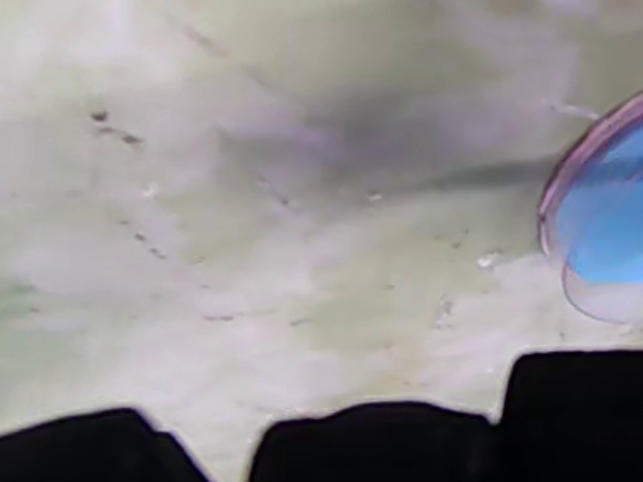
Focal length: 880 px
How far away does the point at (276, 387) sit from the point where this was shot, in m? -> 0.226 metres.
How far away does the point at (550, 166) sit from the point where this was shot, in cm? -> 16.6 centimetres.
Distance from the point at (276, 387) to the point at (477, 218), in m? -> 0.075 metres.
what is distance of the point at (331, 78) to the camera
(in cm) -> 13.7 centimetres.
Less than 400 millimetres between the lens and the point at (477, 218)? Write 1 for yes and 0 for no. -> 1
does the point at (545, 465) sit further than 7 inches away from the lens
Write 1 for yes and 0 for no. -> 0
